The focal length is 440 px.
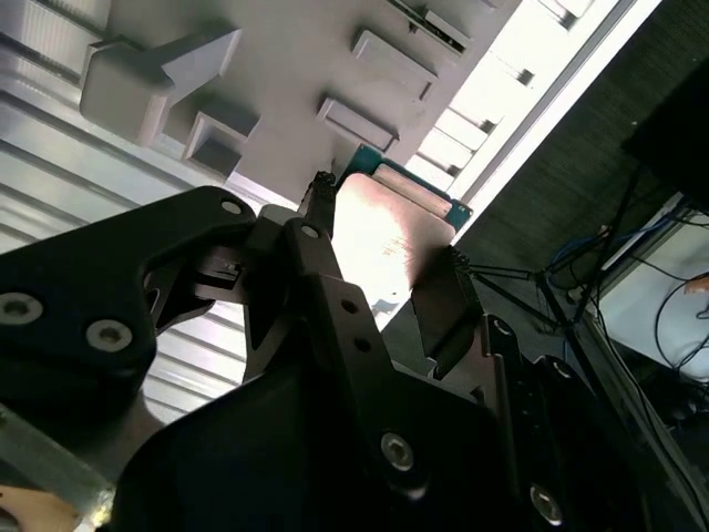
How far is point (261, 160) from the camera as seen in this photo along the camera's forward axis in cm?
32.8

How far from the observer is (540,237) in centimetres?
133.0

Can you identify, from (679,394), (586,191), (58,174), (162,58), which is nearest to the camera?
(162,58)

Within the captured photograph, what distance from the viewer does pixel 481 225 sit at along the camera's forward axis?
1.313 m

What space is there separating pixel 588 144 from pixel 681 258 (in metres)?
0.410

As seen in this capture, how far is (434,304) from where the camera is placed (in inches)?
5.54

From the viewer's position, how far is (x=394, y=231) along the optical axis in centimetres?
14.4

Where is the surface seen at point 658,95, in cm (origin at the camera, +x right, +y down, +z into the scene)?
(76.1, -41.8, 108.0)

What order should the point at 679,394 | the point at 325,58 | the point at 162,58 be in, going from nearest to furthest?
the point at 162,58
the point at 325,58
the point at 679,394

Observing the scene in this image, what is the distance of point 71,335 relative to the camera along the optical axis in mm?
60

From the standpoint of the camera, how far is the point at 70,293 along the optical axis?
0.066 meters

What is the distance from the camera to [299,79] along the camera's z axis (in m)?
0.295

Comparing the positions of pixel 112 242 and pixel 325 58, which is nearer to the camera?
pixel 112 242

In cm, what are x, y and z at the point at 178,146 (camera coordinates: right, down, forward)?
(-13.1, -8.8, 33.1)

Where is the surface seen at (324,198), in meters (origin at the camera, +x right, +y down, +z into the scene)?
(-0.009, -0.020, 0.133)

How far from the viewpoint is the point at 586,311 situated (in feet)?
3.602

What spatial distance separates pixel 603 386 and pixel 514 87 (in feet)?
2.805

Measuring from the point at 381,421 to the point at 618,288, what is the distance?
1.413 metres

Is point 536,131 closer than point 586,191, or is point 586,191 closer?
point 536,131

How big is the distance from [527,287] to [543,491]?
1.357 metres

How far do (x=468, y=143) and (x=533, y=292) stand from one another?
1.115m

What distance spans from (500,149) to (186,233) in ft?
0.937
